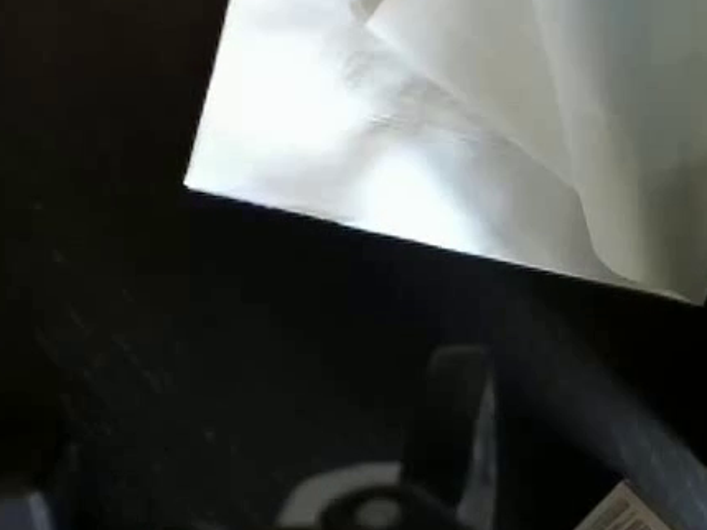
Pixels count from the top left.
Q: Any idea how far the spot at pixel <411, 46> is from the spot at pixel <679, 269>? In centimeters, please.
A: 10.3
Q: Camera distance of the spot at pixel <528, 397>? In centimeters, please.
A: 37.4
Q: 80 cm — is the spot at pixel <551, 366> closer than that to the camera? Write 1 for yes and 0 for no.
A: 1
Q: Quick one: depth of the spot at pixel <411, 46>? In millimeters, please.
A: 357
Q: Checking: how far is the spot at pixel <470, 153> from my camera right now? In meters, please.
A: 0.362
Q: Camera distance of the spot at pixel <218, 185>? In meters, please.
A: 0.359
